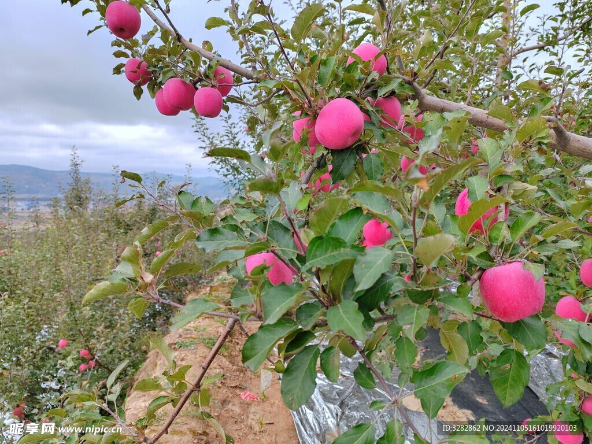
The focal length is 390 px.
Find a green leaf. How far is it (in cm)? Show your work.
Location: (300, 377)
Endpoints: (289, 409), (311, 345)
Span in pixels = √((311 - 289)² + (409 - 345)²) = 68 px
Real span ≈ 7.5 cm
Distance = focal length × real span / span in pixels = 390 × 7.5 / 68 = 43.0 cm
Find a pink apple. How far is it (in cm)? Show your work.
Location: (511, 292)
Endpoints: (479, 278), (542, 304)
Span in pixels = √((542 - 479)² + (304 - 278)²) = 68 px
Real span ≈ 8.9 cm
Distance = focal length × real span / span in pixels = 390 × 8.9 / 68 = 51.0 cm
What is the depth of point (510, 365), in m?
0.556
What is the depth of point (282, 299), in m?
0.408
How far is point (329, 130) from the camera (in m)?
0.667
